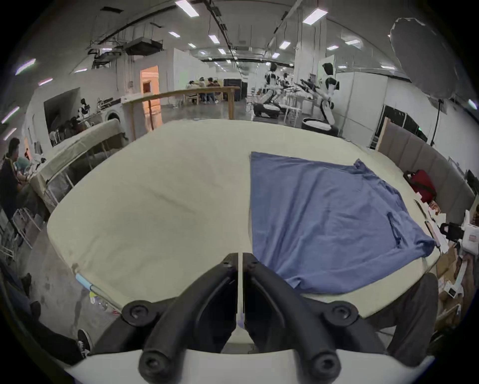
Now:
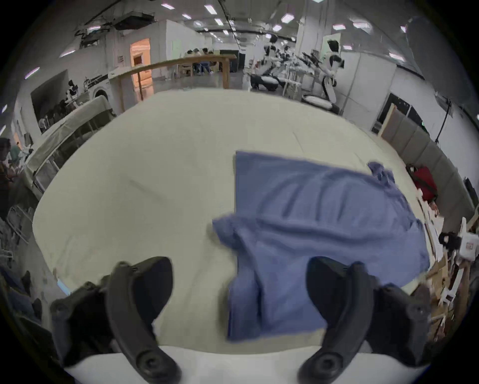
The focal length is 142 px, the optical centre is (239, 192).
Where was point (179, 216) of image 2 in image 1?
[203, 218]
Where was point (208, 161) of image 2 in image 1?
[224, 179]
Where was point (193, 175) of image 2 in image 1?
[213, 189]
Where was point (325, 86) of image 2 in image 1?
[323, 109]
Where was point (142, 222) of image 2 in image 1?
[171, 223]
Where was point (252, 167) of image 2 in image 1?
[260, 183]
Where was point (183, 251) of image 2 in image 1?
[208, 244]
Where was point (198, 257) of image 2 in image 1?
[220, 247]
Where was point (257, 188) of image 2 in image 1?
[265, 198]
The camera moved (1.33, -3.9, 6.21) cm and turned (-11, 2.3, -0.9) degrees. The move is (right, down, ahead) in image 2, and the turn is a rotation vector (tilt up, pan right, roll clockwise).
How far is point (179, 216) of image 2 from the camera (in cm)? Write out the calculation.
In image 1: (203, 218)
Lens distortion: small
With the camera's turn undone = (203, 218) rotated by (11, -2.3, 0.9) degrees = (197, 190)
Disparity in y = 190 - 216 = -26 px
Pixels from centre = 190 - 192 = -2 px
Depth = (focal length × move down - pixels from centre × move ahead) / disparity = (142 × (-3.9) - (-2) × 6.21) / (-26) = (-553.8 - (-12.42)) / (-26) = -541.38 / (-26) = 20.8 cm
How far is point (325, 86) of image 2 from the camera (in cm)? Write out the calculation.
In image 1: (323, 109)
Lens distortion: too large to triangulate
Estimated depth ≈ 167.9 cm
